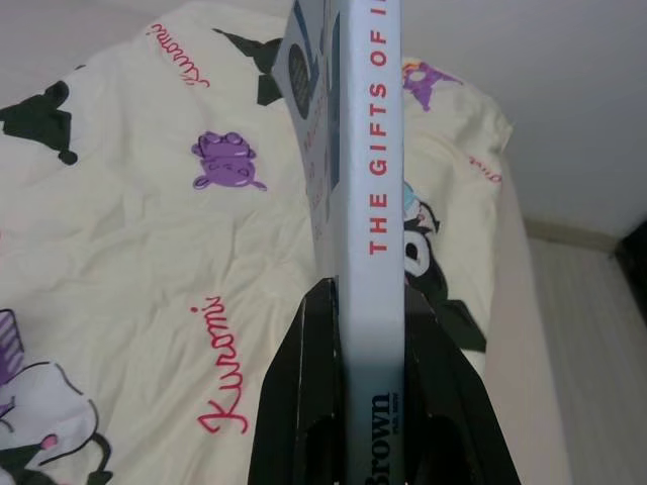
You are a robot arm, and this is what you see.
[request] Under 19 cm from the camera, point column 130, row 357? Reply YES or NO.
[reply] NO.
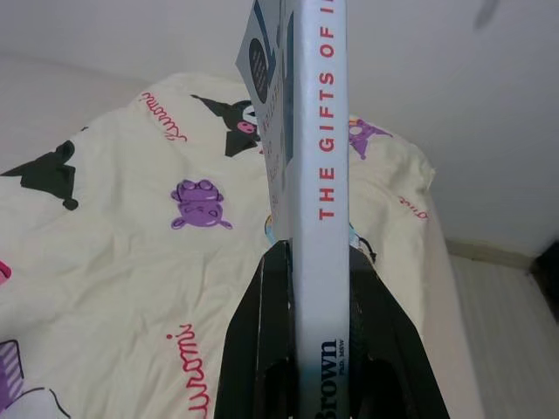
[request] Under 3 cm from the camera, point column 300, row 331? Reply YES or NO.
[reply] NO.
